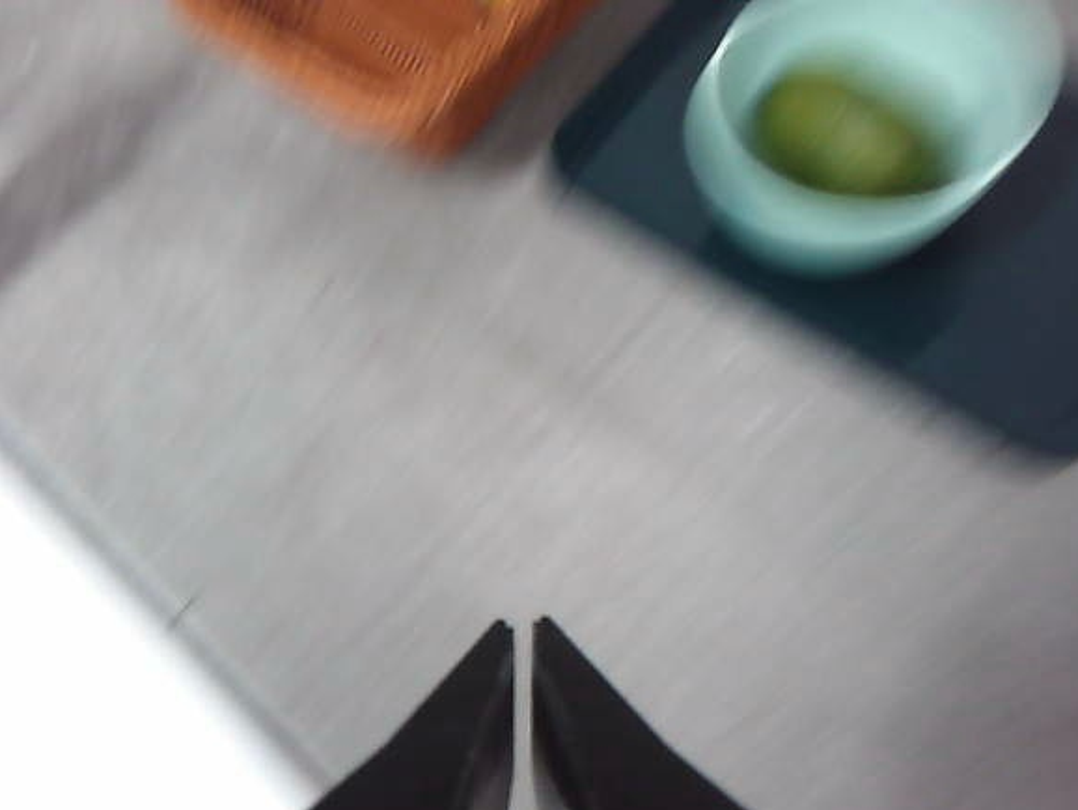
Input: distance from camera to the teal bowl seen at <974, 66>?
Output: 32.8 centimetres.
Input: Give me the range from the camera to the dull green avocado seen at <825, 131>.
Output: 32.3 centimetres.
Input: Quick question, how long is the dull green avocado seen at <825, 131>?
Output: 7.4 centimetres.
